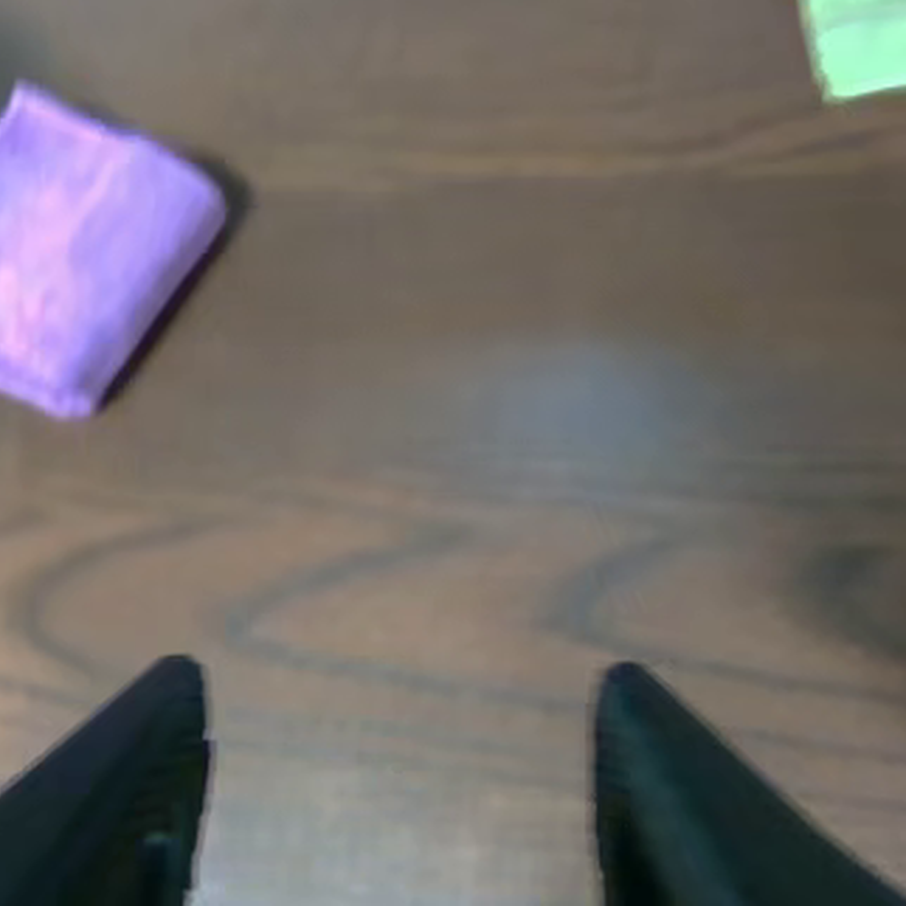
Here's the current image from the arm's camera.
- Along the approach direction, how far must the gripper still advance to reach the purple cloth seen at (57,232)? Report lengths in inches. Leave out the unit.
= 14.4
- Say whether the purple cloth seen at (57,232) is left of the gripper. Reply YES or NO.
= YES.
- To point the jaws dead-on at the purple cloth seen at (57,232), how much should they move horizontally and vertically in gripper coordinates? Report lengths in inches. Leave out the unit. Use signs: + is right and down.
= (-6.6, 1.6)
